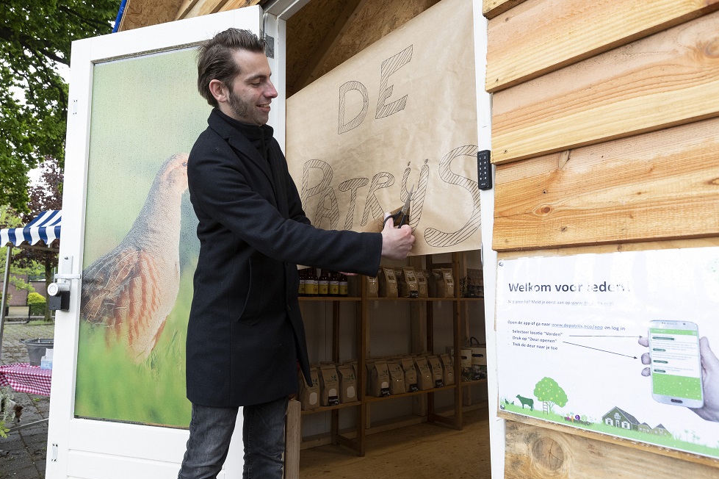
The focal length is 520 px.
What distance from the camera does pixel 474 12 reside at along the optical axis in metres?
1.41

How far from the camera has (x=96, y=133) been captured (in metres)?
2.45

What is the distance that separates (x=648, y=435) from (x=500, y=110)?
2.61 feet

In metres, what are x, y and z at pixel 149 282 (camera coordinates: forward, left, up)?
(2.22, 0.90, -0.18)

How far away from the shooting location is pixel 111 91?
2454 mm

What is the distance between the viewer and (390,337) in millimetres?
4801

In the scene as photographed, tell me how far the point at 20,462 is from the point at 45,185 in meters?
15.8

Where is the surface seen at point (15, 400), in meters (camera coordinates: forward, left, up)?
(5.29, 3.48, -1.63)

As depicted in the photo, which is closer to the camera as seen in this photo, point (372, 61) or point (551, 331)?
point (551, 331)

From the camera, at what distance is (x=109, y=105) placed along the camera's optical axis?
244 cm

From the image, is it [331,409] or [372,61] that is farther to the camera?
[331,409]

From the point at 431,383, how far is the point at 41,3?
7.77m

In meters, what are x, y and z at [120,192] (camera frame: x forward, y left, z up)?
(2.35, 1.08, 0.21)

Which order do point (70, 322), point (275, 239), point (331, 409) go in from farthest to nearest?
point (331, 409), point (70, 322), point (275, 239)

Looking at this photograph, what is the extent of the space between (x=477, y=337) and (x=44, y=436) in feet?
13.5

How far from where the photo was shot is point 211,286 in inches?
59.0

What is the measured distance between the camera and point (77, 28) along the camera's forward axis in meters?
8.24

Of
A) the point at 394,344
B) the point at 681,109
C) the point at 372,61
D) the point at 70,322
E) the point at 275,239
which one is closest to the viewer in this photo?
the point at 681,109

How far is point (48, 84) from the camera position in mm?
8820

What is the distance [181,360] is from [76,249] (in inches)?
29.4

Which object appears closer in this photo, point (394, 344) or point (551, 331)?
point (551, 331)

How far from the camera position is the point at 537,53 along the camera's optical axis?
1224mm

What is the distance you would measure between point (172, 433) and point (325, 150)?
4.23 feet
